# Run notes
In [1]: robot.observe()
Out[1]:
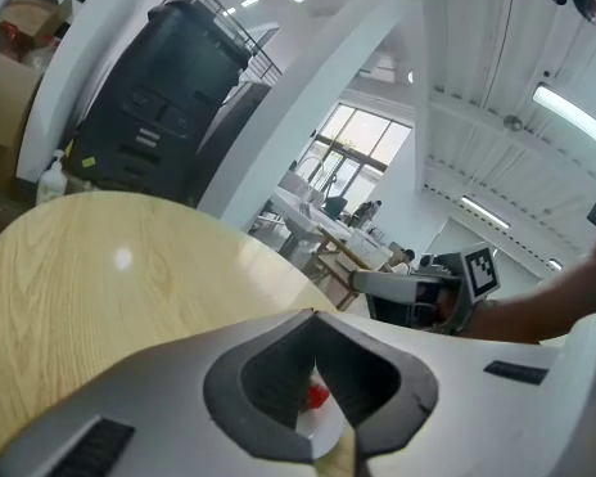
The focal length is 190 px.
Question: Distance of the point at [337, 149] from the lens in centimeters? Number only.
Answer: 461

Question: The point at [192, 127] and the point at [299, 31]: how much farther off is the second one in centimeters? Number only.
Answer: 281

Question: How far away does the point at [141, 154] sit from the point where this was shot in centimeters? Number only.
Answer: 69

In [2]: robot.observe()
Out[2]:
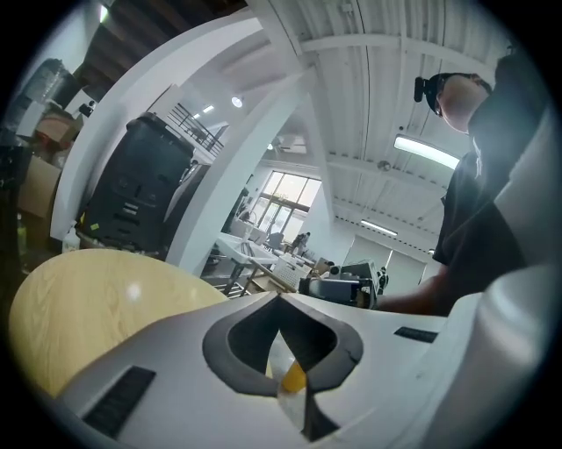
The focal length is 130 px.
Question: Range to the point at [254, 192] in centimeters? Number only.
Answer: 519

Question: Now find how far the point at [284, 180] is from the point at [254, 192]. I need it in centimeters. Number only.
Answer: 129

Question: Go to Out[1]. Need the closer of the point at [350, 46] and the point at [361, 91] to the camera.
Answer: point at [350, 46]

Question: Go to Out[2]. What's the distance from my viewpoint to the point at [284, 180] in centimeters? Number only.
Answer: 515

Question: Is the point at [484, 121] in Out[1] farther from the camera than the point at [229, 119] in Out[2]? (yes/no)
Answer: no

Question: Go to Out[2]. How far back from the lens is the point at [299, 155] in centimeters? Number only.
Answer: 515

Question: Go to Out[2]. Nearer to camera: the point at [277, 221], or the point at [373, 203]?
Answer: point at [373, 203]

